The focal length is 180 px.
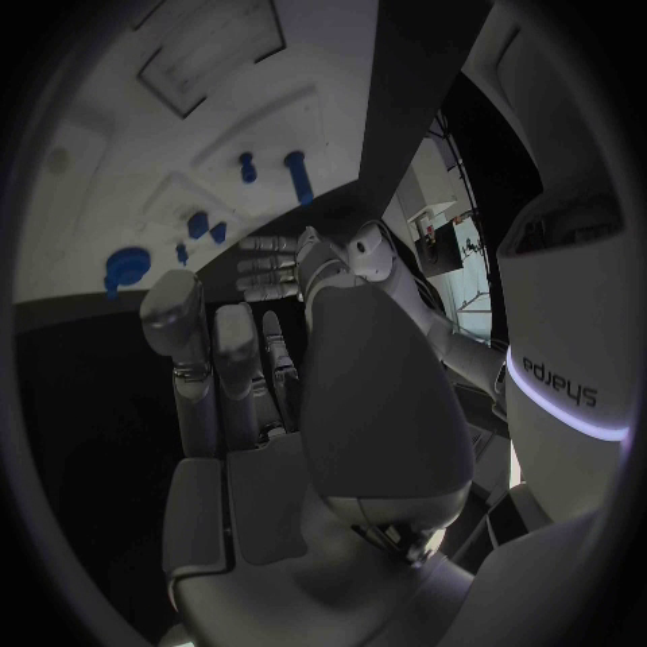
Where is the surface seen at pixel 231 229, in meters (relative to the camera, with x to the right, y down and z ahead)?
(-0.123, -0.105, 0.226)

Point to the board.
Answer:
(162, 121)

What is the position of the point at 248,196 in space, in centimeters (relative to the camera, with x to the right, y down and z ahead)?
(-8.0, -11.6, 18.0)

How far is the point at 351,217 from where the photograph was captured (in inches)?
15.50

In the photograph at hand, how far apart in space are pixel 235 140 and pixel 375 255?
0.883 ft

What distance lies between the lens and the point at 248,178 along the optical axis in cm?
12.7

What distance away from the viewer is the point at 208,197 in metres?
0.148

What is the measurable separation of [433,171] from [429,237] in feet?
1.586

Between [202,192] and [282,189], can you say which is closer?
[202,192]

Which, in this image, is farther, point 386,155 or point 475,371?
point 475,371

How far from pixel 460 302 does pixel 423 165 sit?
2.929 m

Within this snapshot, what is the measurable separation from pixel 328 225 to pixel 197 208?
0.943 ft

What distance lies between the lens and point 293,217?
28.4cm

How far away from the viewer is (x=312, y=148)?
15.1 cm

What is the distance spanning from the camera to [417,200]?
1214 mm

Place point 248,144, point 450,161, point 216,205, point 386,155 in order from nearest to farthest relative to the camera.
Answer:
point 248,144, point 216,205, point 386,155, point 450,161

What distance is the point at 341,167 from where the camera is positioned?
0.668 feet

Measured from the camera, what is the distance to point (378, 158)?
20.8 cm
